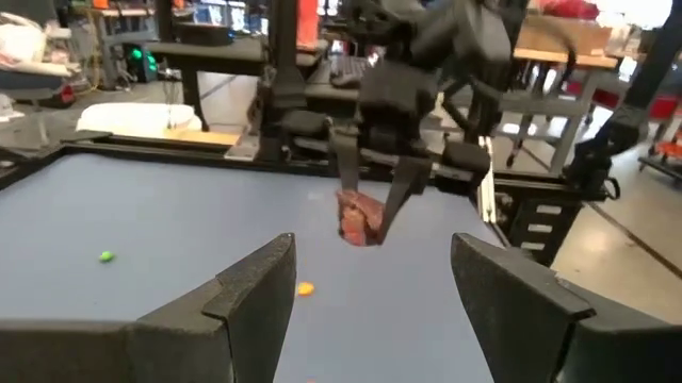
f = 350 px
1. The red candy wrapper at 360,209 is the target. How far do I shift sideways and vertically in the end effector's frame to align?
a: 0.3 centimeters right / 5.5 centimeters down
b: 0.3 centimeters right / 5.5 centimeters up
a
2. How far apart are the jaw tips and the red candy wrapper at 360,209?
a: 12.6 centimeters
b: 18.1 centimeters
b
